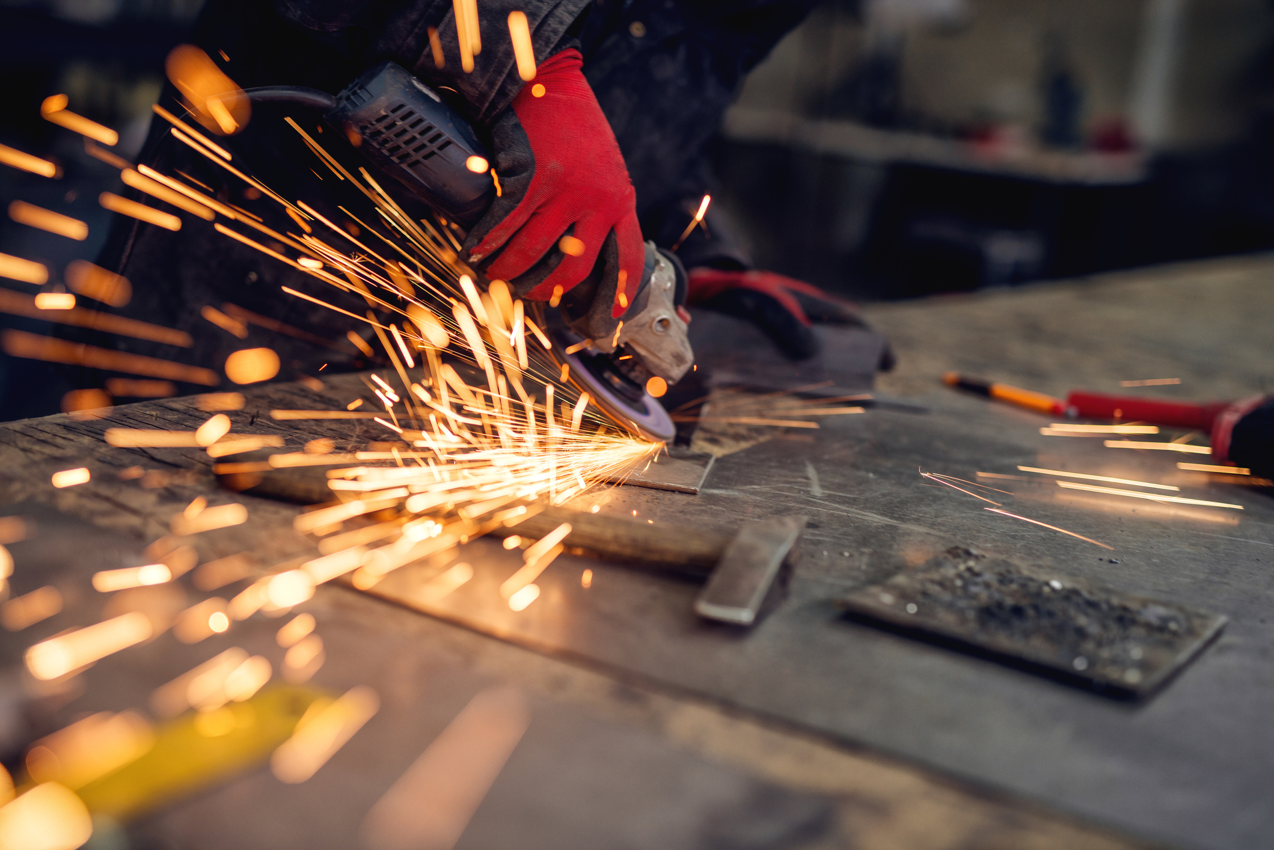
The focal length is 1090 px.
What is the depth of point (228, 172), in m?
0.757
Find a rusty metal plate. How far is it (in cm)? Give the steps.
Pixel: (1040, 620)
Endpoints: (837, 600), (1196, 650)
Span in pixels = √((1196 − 837)² + (650 − 600)²) = 362 px
Physical span ≈ 16.4 cm
Depth = focal length × physical span / span in pixels = 1090 × 16.4 / 362 = 49.4 cm
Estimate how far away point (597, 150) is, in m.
0.618
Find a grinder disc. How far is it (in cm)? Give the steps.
Pixel: (611, 386)
Endpoints: (538, 317), (671, 441)
Span in pixels = √((671 − 538)² + (441 − 317)²) = 182 px
Physical span ≈ 11.8 cm
Depth = focal length × physical span / span in pixels = 1090 × 11.8 / 182 = 70.7 cm
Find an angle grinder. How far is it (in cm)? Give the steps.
Pixel: (466, 195)
Endpoints: (256, 88), (673, 424)
Span in pixels = √((673 − 256)² + (424 − 88)²) = 536 px
Physical span ≈ 30.0 cm
Depth = focal length × physical span / span in pixels = 1090 × 30.0 / 536 = 61.0 cm
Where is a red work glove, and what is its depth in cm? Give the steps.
Pixel: (560, 192)
Endpoints: (552, 59), (564, 291)
Span in pixels = √((564 − 552)² + (291 − 59)²) = 232 px
Physical span ≈ 13.3 cm
Depth = focal length × physical span / span in pixels = 1090 × 13.3 / 232 = 62.5 cm
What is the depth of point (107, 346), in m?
0.810
